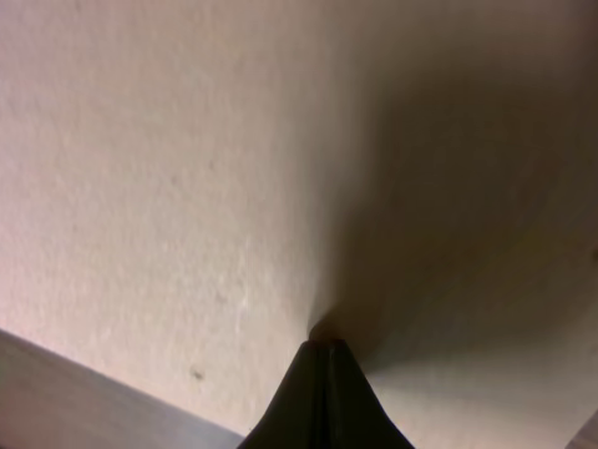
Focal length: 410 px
Q: Who's farther from the camera here, pixel (41, 341) or pixel (359, 82)?
A: pixel (41, 341)
B: pixel (359, 82)
A: A
Q: Compared with pixel (587, 154), is pixel (138, 218) closer to the camera?
A: Yes
B: No
A: B
Q: camera to pixel (288, 316) distance pls
A: 0.050m
B: 0.164m
C: 0.027m
D: 0.090m
A: D
